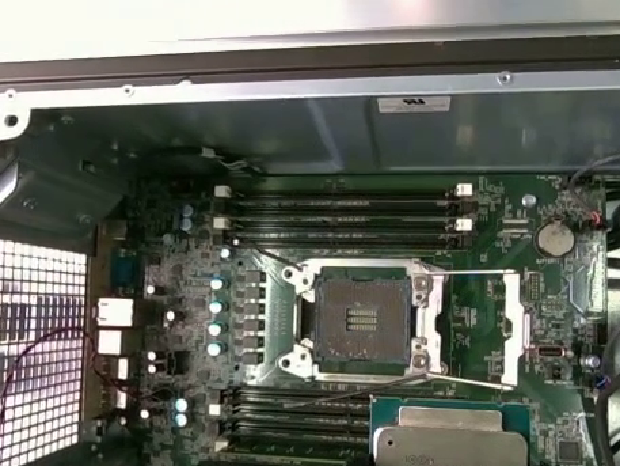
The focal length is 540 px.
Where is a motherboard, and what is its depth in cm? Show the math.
Position in the image: (318, 298)
Opposite edges: (135, 364), (602, 382)
Size in the image = sqrt((602 - 135)**2 + (382 - 364)**2) = 467 px
Physical size ~ 27.0 cm
Depth = focal length * physical size / size in the image = 540 * 27.0 / 467 = 31.2 cm
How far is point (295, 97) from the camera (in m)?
0.19
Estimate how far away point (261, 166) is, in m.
0.31
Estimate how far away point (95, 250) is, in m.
0.32
